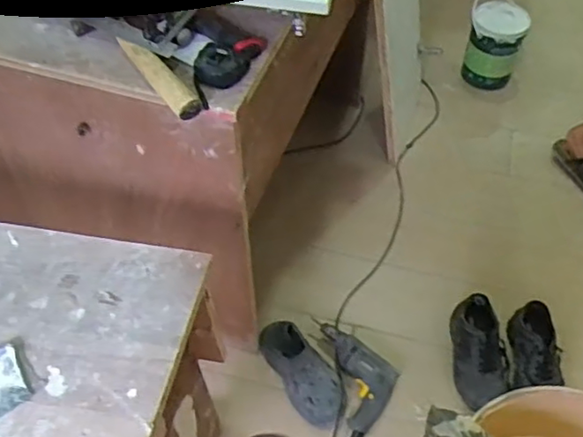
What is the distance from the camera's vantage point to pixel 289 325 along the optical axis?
1.477m

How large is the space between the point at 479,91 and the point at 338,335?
0.989 metres

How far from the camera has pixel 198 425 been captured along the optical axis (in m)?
1.172

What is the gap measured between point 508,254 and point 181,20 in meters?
1.097

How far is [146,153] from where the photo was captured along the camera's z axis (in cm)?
104.9

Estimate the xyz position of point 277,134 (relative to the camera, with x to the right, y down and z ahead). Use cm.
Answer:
(-2.6, -15.5, 116.9)

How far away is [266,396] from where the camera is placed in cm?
139.8

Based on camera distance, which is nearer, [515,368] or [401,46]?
[515,368]

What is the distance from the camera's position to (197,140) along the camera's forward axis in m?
0.990

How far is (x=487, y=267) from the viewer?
1.660 meters

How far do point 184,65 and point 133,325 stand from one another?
0.391 meters

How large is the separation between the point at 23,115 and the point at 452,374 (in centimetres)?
103.8

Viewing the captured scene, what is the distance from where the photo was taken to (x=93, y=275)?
2.863 feet

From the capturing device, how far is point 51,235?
0.914m

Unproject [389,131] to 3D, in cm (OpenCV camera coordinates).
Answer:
(26.9, -23.9, 173.8)

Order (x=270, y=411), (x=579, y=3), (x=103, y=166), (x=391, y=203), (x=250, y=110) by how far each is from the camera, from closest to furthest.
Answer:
(x=250, y=110)
(x=103, y=166)
(x=270, y=411)
(x=391, y=203)
(x=579, y=3)

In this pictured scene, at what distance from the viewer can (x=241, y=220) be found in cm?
109.9

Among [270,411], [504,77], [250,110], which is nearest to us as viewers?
[250,110]

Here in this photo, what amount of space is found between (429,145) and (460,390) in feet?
2.506

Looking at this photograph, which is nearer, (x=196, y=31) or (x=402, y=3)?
(x=196, y=31)

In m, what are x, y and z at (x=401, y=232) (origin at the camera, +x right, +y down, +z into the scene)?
(0.297, 0.037, 1.706)

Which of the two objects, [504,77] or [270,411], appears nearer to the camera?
[270,411]

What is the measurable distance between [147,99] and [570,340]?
3.777 feet
